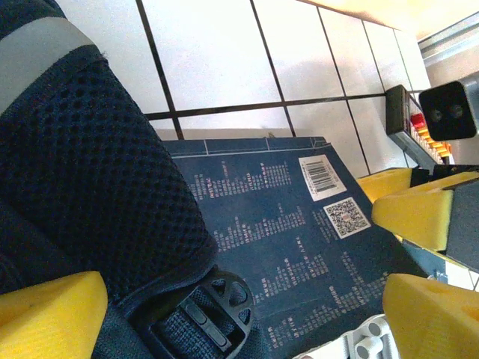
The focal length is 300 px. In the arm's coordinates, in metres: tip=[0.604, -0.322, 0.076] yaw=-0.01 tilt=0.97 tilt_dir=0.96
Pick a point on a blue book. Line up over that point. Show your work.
Blue book: at (284, 239)
Spot straight below the gripper: (159, 281)
Offset right in the picture ≈ 0.073 m
Offset up in the picture ≈ 0.024 m
Picture right, in the arm's axes = (cos(yaw), sin(yaw)) = (cos(-0.01), sin(-0.01)) = (1.000, -0.010)
Picture up, in the arm's axes = (-sin(yaw), cos(yaw)) = (0.010, 1.000)
Move = offset right · picture right + offset up · picture up = 0.073 · (1.000, -0.010) + 0.024 · (0.010, 1.000) = (0.073, 0.023) m
Target = tip + move = (0.604, -0.322) + (0.073, 0.023) = (0.677, -0.299) m
Distance to move = √(0.073² + 0.023²) = 0.077 m
Lined up to begin with (within 0.02 m)? 0.077 ≥ 0.02, so no
